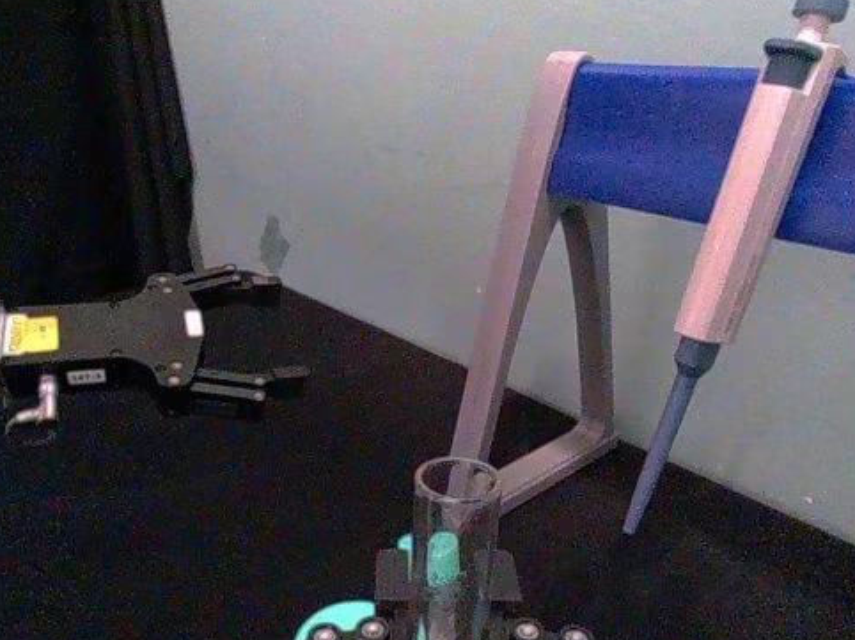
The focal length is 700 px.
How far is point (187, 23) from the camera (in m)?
0.849
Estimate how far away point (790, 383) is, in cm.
42.9
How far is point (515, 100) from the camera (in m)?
0.527
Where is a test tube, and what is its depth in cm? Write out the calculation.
Position in the image: (446, 578)
Edge pixels: (415, 584), (487, 586)
Span in the image = √((487 − 415)² + (586 − 584)²) = 72 px
Actual span ≈ 1.4 cm
Depth = focal length × actual span / span in the image = 700 × 1.4 / 72 = 13.6 cm
